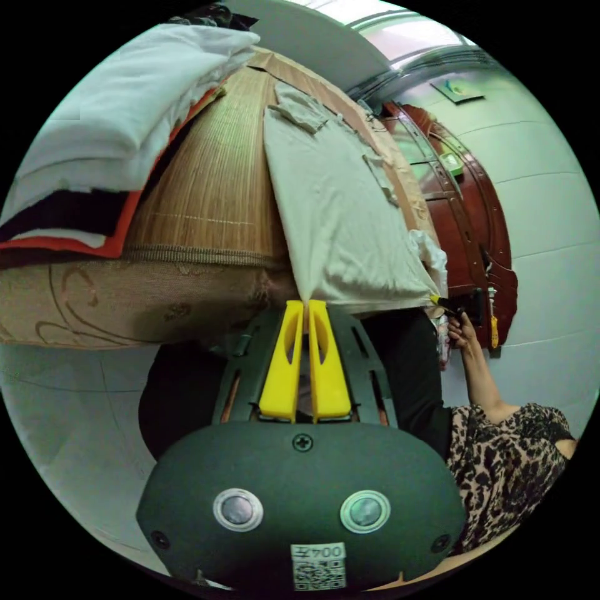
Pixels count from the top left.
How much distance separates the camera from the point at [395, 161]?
91.1 cm

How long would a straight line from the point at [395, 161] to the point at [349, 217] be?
116.8 cm

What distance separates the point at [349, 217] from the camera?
35.0 cm

